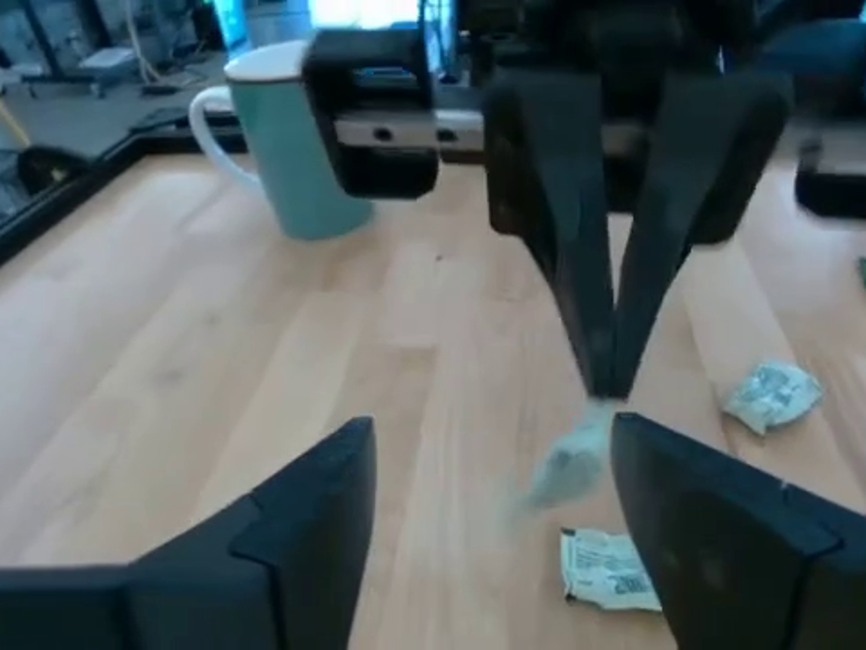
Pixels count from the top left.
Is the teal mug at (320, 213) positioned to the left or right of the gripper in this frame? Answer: left
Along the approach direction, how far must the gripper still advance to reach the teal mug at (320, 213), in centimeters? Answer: 33.2 cm
